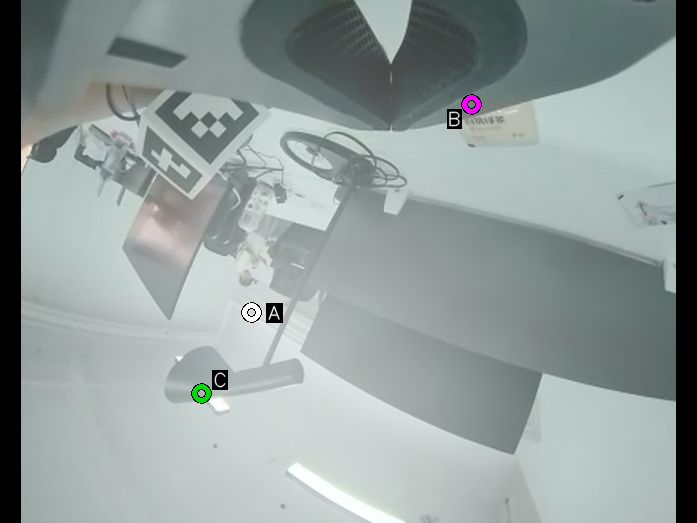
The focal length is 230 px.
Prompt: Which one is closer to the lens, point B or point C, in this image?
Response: Point B.

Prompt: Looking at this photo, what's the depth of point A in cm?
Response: 410.5 cm.

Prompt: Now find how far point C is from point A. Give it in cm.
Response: 401.5 cm.

